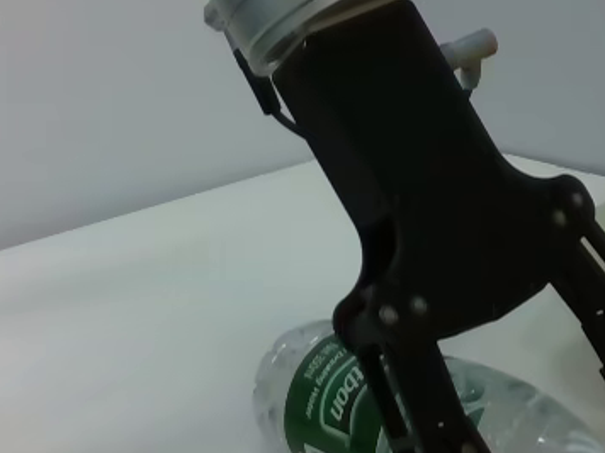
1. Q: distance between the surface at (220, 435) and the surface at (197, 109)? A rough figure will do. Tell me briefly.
Straight line: 46 cm.
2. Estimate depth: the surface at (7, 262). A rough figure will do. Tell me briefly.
Estimated at 79 cm.
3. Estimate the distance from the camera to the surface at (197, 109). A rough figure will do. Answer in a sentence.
I'd say 88 cm.
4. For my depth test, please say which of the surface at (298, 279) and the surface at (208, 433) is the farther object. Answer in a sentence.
That would be the surface at (298, 279).
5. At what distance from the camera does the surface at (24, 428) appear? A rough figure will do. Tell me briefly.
Around 51 cm.
